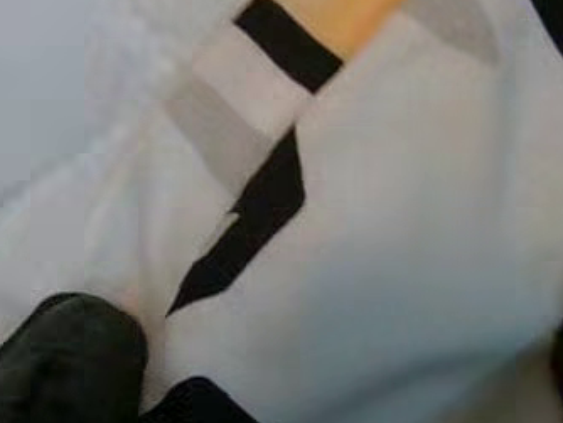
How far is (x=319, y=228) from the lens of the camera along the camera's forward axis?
90 millimetres

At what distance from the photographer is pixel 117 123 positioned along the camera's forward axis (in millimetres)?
103

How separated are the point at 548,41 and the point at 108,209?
65 mm

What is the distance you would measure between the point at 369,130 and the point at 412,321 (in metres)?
0.026

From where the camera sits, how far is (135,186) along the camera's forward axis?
0.096m

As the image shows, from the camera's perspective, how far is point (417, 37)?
0.095m

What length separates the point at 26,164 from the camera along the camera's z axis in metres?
0.103

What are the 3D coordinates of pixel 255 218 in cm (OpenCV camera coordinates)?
(-0.4, 0.1, 9.2)

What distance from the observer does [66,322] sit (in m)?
0.090

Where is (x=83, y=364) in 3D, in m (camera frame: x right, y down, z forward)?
(-0.024, 0.019, 0.083)

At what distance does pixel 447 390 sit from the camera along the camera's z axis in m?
0.093

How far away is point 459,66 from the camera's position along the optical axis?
9.4cm

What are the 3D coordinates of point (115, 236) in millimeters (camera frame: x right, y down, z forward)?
(-23, 4, 95)

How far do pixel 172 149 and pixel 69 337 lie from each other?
0.029 metres

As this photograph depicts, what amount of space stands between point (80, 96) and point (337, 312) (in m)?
0.049

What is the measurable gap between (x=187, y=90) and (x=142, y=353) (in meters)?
0.037

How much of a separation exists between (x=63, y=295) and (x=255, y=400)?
31 millimetres

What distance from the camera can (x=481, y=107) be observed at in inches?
3.69
